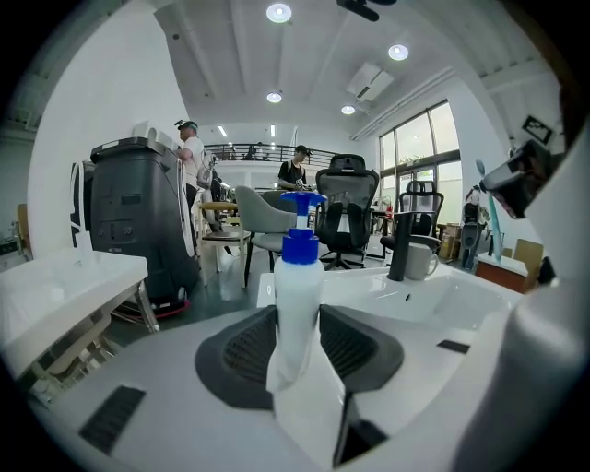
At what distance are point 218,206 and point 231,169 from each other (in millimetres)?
5312

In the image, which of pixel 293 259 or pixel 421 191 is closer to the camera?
pixel 293 259

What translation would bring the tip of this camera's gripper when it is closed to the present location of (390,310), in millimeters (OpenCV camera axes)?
(177, 88, 111)

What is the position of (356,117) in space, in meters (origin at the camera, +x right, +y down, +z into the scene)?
(2.703, -5.314, 4.732)

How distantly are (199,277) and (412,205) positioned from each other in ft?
7.797

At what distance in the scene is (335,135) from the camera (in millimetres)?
5255

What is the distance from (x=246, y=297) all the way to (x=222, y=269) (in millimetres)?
617

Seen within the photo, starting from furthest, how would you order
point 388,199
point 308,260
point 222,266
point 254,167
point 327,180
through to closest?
point 254,167 → point 388,199 → point 222,266 → point 327,180 → point 308,260

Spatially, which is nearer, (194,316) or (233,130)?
(194,316)

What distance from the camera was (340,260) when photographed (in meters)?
1.429

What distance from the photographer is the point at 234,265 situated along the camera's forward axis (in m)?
1.577

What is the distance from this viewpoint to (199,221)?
93.9cm

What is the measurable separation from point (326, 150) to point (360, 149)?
1595 millimetres

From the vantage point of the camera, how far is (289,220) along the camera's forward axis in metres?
0.781

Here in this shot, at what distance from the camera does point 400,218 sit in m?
0.300

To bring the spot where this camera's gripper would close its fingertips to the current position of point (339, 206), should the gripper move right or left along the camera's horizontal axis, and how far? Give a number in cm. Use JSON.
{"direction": "right", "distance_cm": 37.9}

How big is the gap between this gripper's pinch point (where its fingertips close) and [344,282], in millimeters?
229

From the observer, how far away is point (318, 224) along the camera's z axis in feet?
4.253

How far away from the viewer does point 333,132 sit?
5.177 meters

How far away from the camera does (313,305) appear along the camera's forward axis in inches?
3.90

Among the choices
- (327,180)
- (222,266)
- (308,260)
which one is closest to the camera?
(308,260)

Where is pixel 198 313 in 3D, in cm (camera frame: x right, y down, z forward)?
(-60.5, 48.1, 70.5)

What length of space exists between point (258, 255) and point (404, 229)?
1.907 meters

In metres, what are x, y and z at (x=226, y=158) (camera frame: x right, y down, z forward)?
(-2.941, -3.395, 5.128)

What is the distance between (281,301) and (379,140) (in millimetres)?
7098

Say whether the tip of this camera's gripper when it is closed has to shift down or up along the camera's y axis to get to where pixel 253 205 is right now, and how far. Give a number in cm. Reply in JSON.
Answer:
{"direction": "up", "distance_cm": 23.1}

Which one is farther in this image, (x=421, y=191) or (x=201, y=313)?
(x=421, y=191)
